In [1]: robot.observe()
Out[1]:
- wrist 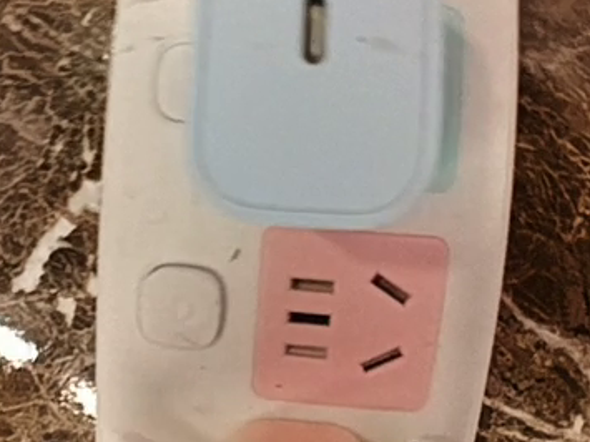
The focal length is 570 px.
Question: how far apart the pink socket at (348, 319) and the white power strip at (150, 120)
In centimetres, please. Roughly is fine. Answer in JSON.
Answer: {"value_cm": 5}

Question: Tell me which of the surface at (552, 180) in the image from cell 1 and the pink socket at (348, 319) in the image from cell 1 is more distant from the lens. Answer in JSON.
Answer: {"value": "surface at (552, 180) in the image from cell 1"}

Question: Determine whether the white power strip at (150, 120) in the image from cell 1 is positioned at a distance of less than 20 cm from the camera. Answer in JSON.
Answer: {"value": true}

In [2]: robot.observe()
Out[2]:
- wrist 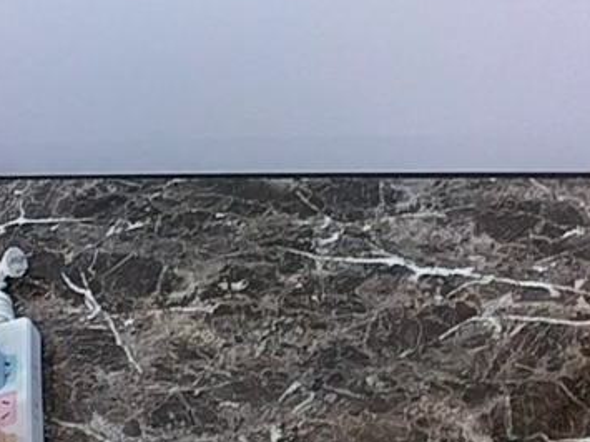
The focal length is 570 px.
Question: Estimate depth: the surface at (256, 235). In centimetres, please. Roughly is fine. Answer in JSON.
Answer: {"value_cm": 59}

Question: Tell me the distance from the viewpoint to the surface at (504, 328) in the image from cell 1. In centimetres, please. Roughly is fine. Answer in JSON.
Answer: {"value_cm": 13}

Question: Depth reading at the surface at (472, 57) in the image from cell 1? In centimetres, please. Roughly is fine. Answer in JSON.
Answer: {"value_cm": 10}

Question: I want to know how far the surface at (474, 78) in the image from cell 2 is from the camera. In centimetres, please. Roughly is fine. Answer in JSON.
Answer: {"value_cm": 59}

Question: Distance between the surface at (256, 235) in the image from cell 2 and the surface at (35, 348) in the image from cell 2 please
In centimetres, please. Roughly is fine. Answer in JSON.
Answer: {"value_cm": 25}

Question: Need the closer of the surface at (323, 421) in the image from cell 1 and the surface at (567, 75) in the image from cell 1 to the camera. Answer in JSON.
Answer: {"value": "surface at (323, 421) in the image from cell 1"}

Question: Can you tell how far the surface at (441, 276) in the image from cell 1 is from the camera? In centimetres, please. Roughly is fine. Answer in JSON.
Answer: {"value_cm": 10}

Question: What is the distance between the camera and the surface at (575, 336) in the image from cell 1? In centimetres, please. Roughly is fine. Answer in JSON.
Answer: {"value_cm": 13}

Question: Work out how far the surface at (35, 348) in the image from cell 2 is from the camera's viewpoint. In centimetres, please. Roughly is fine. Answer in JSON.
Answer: {"value_cm": 47}

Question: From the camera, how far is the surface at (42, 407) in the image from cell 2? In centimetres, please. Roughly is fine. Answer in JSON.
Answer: {"value_cm": 44}

